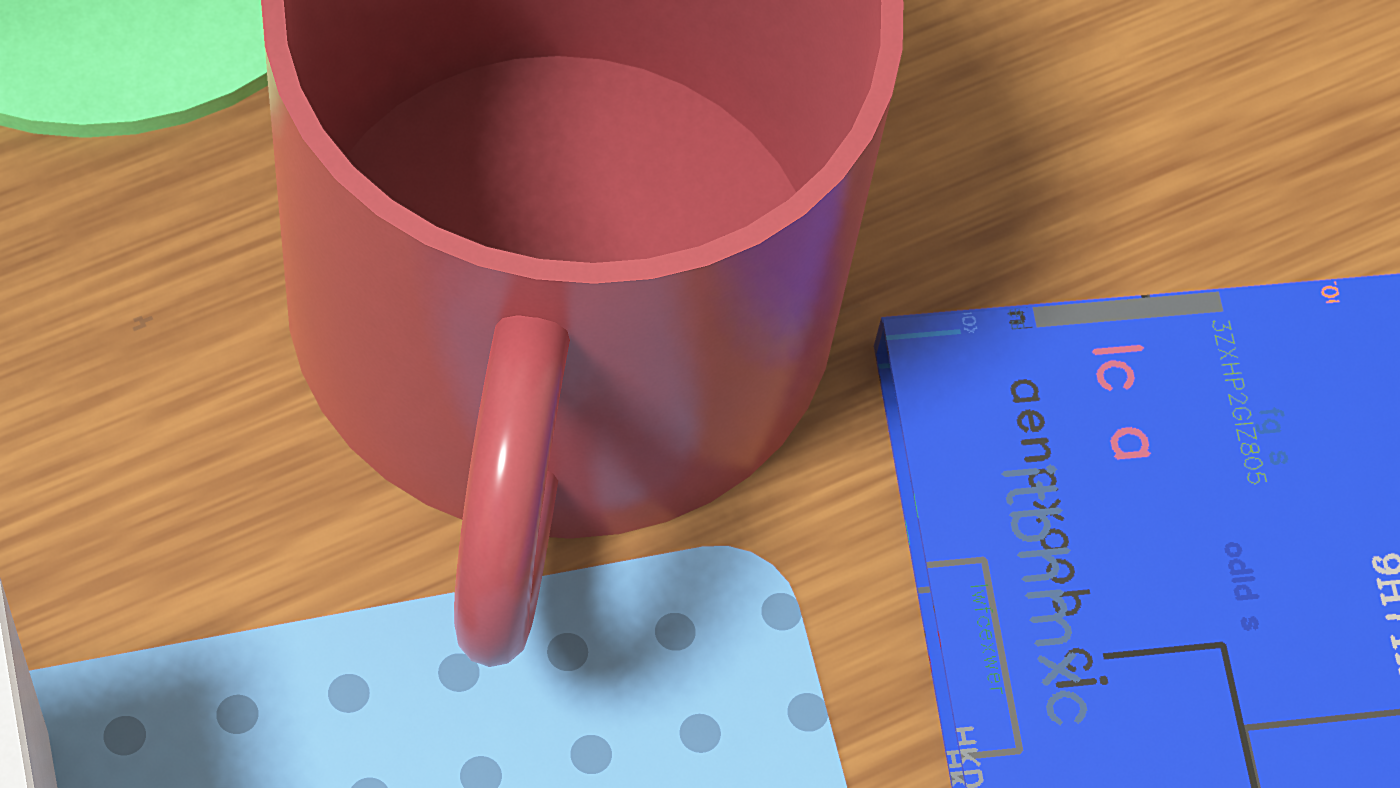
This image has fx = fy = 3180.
The actual distance between the mug at pixel (575, 182) and point (1195, 774) is close to 13 cm.
The actual distance between point (332, 294) and point (910, 50) is close to 12 cm.
The actual distance between point (1142, 704) and point (1125, 199) is close to 9 cm.
